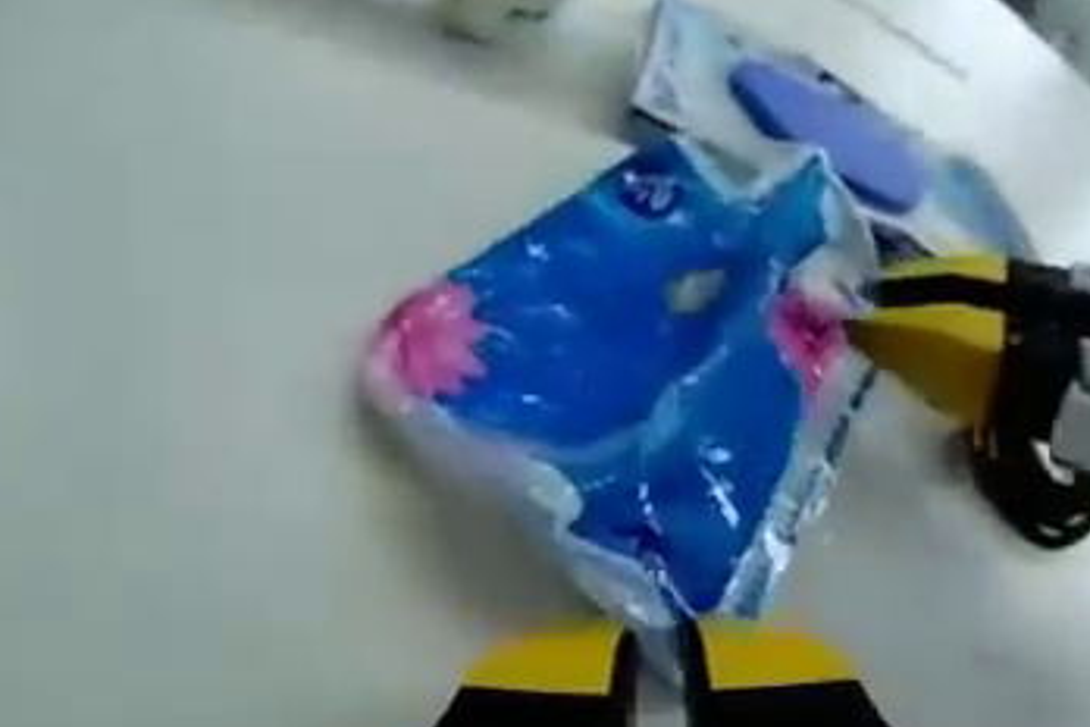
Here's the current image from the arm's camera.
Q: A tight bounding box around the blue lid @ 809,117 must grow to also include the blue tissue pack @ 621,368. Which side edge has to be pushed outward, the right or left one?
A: left
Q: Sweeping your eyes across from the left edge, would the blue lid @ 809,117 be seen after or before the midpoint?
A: after
